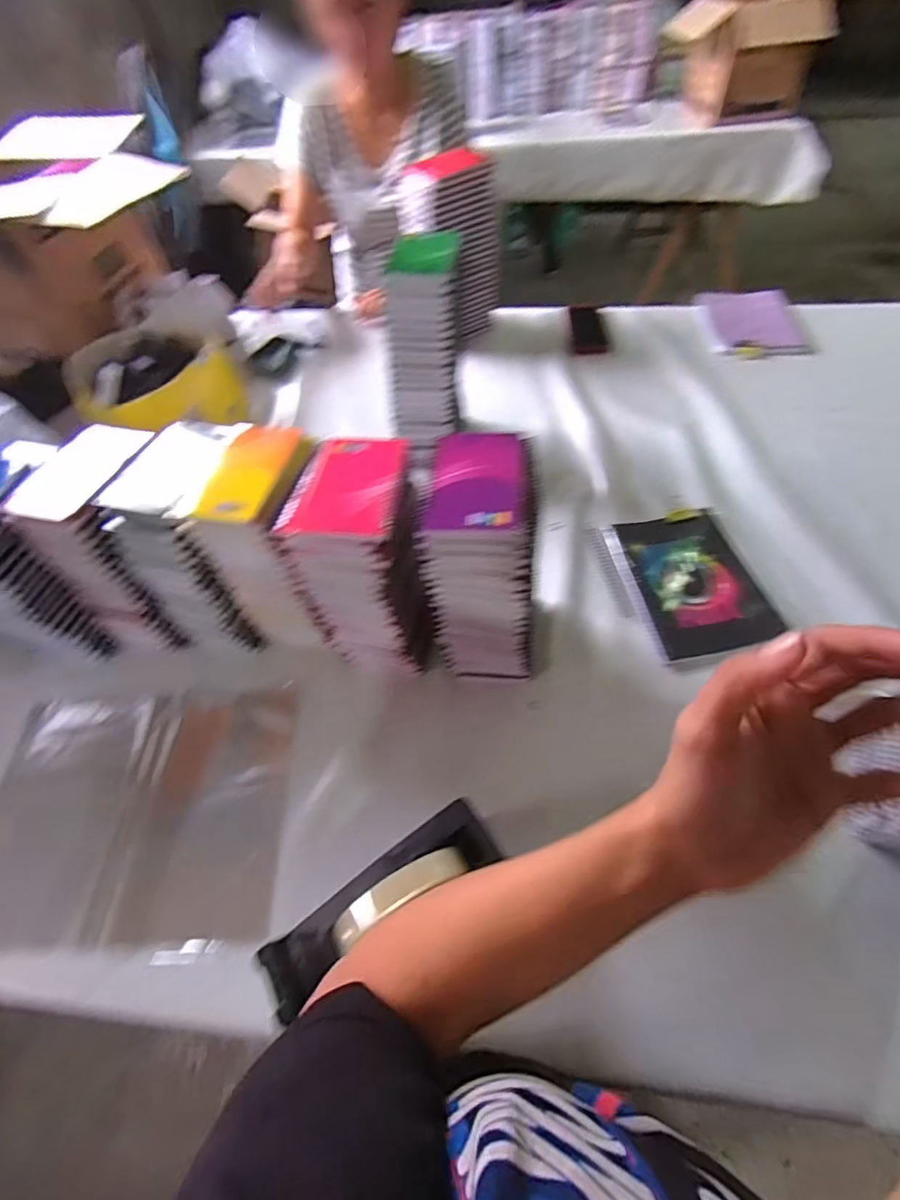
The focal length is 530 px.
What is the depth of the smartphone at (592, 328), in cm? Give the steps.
Edges: (588, 306), (588, 355)
Physical size parallel to the image plane: about 9.8 cm
Size in pixels = 355 - 306 = 49 px
Depth = focal length * physical size / size in pixels = 530 * 9.8 / 49 = 106.0 cm
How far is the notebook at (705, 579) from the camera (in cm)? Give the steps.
Edges: (638, 521), (729, 654)
Physical size parallel to the image plane: about 20.4 cm
Size in pixels = sqrt((729 - 638)^2 + (654 - 521)^2) = 161 px
Depth = focal length * physical size / size in pixels = 530 * 20.4 / 161 = 67.2 cm
